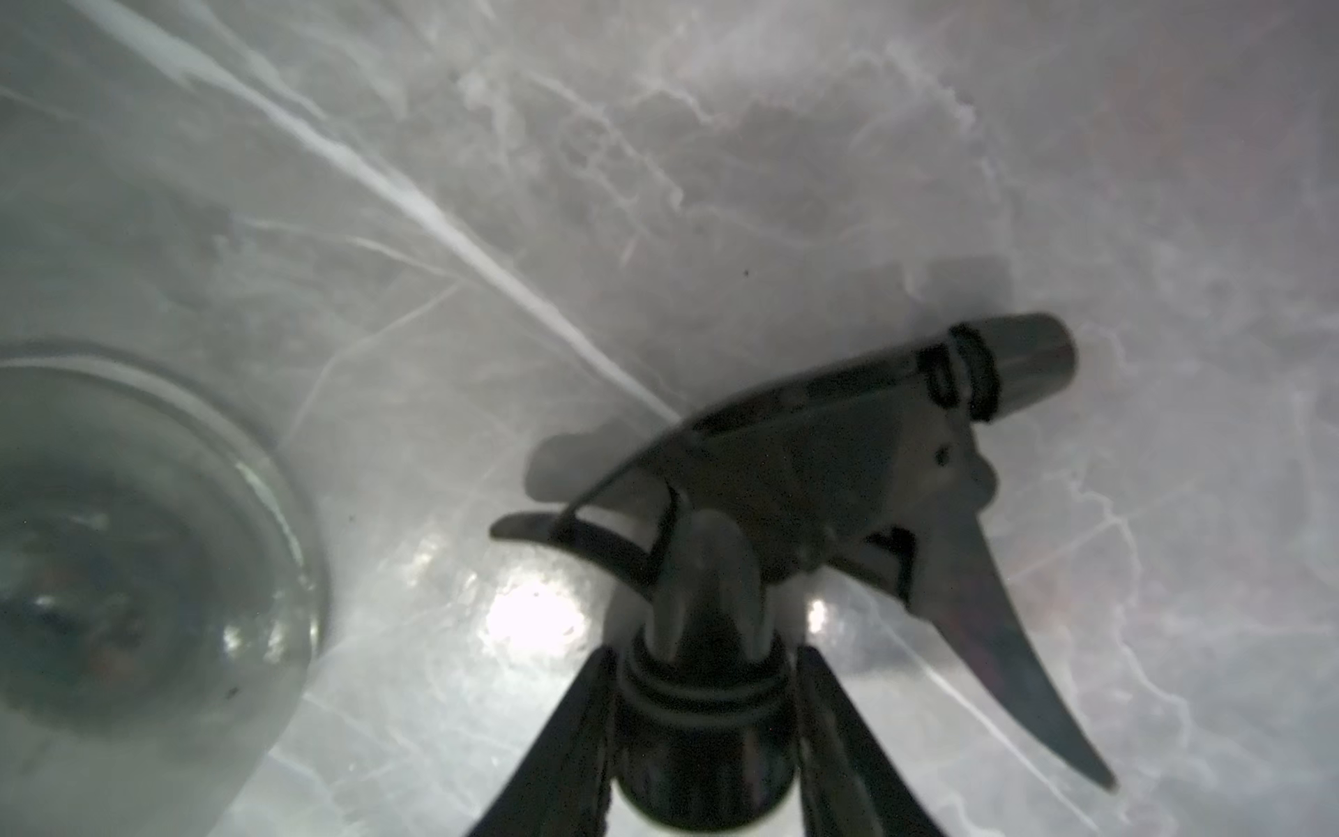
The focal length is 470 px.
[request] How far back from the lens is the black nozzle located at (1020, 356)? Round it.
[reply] Estimated at 8 centimetres.
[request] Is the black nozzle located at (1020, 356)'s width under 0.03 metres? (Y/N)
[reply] Y
